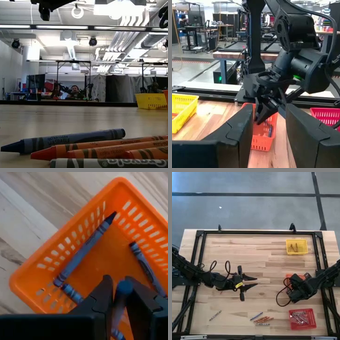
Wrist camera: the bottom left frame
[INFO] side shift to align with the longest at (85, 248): 32mm left
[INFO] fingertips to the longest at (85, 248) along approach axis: 49mm
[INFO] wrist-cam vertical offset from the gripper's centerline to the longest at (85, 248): 9mm up
